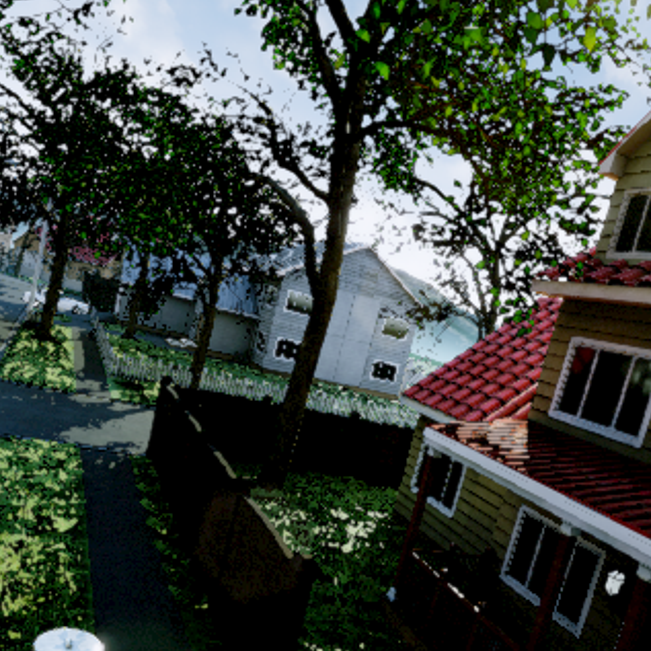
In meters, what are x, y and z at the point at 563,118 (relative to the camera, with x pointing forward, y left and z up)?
(10.74, -3.74, 3.18)

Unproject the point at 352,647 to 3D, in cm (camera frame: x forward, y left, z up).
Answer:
(955, -40, -498)

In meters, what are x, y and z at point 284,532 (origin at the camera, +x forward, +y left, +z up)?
(13.42, 0.87, -4.41)

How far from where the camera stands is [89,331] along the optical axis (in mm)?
42495

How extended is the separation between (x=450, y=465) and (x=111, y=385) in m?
16.8

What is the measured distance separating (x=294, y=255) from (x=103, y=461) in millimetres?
31968

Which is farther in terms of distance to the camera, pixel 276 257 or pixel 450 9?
pixel 276 257

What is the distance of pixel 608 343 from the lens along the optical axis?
10288 millimetres

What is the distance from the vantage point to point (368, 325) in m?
43.9

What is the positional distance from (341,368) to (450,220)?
13.4 m

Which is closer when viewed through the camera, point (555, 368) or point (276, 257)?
point (555, 368)

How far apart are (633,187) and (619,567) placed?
19.3ft

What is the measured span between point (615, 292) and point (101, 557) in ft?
30.6

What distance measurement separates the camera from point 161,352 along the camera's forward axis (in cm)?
3863

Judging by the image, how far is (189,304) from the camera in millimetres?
51520

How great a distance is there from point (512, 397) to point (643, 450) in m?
4.74

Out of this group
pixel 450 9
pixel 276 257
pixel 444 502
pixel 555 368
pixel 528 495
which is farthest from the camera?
pixel 276 257

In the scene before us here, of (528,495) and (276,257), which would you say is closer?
(528,495)

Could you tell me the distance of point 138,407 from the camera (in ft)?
79.1

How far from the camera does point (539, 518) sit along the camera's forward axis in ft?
35.0

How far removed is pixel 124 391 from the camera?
26.3 m

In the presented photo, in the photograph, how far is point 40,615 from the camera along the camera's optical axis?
340 inches

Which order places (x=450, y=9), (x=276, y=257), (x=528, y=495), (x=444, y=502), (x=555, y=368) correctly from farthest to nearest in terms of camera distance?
(x=276, y=257)
(x=444, y=502)
(x=555, y=368)
(x=528, y=495)
(x=450, y=9)
